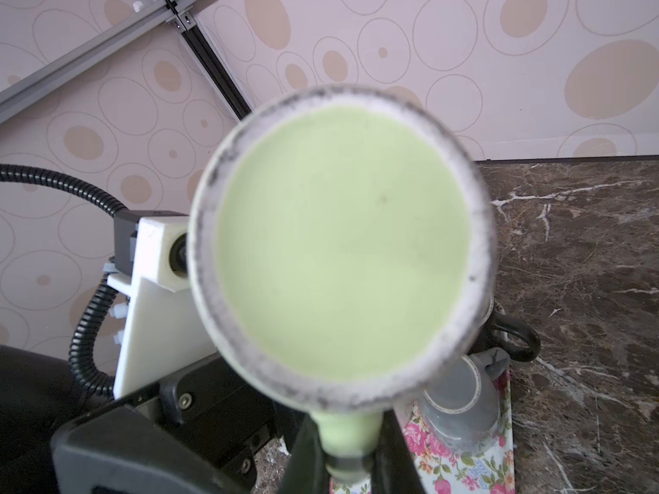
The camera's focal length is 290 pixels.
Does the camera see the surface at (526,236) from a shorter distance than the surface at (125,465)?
no

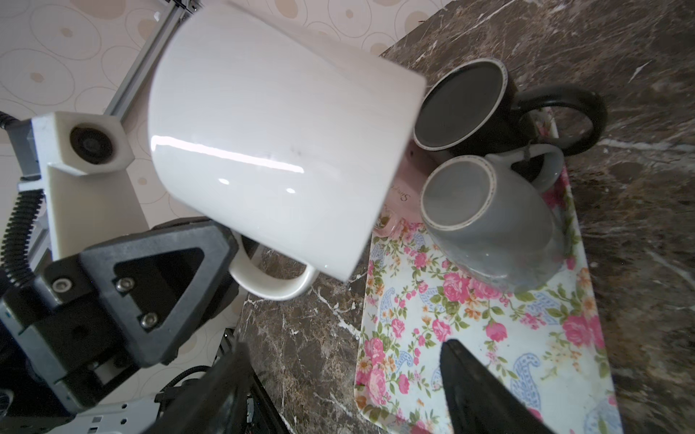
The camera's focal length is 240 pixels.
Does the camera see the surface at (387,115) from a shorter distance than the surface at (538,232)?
yes

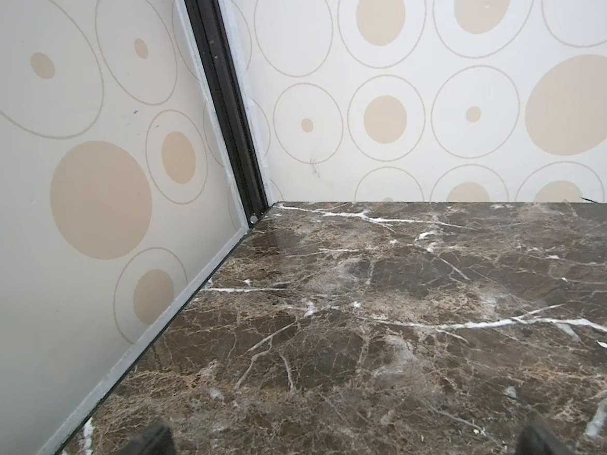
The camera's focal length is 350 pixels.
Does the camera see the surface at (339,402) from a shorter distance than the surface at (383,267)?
yes

